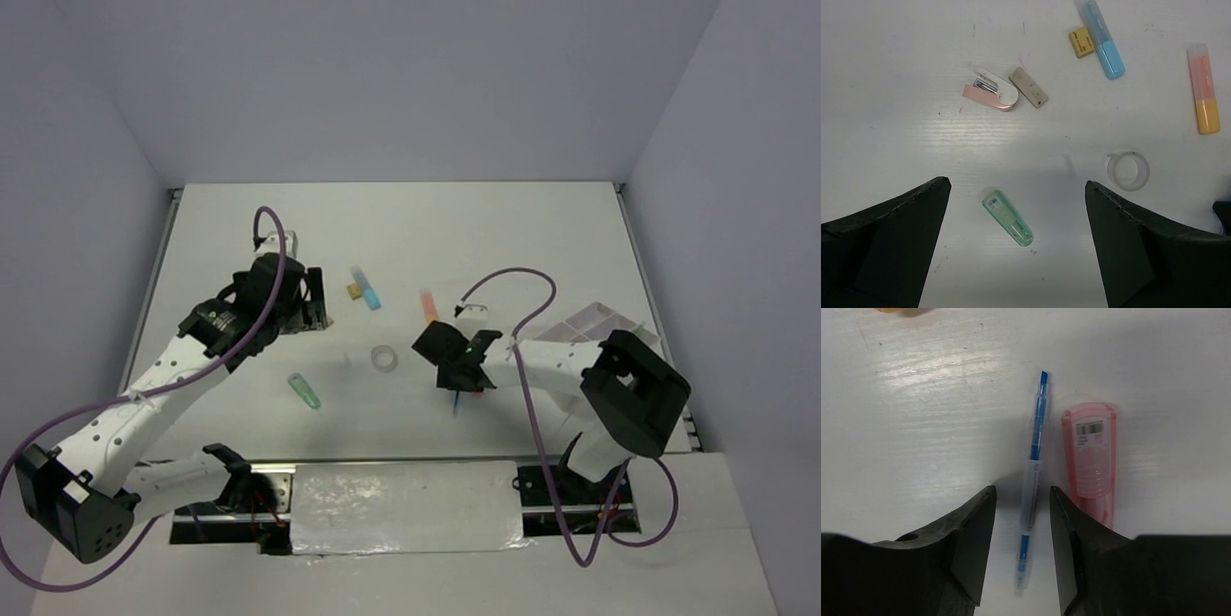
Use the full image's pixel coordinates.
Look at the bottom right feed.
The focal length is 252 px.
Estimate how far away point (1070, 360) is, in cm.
12.4
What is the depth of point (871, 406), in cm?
13.3
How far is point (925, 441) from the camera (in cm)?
13.9
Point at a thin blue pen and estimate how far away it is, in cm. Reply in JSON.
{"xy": [1035, 445], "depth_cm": 13.8}
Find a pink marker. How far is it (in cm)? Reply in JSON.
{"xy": [1090, 455], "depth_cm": 13.3}
